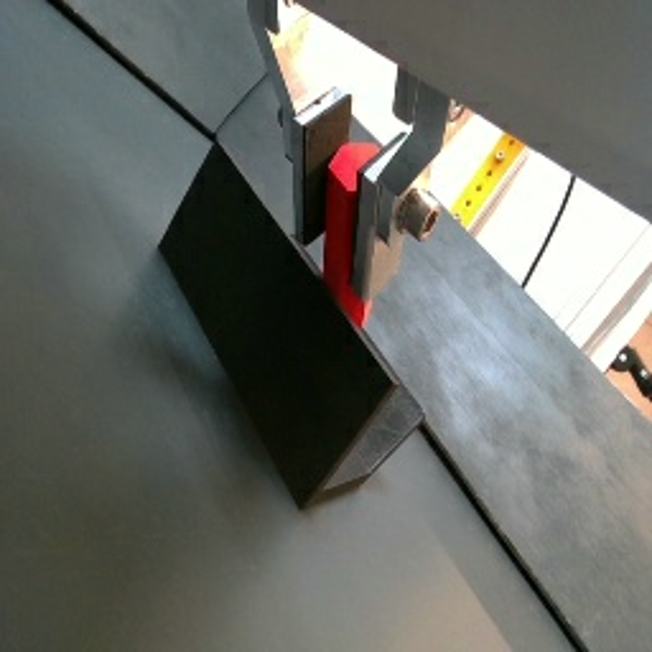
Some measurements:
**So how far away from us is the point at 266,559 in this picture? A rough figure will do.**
11 cm

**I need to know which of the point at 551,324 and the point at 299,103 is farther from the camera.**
the point at 551,324

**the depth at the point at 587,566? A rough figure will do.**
31 cm

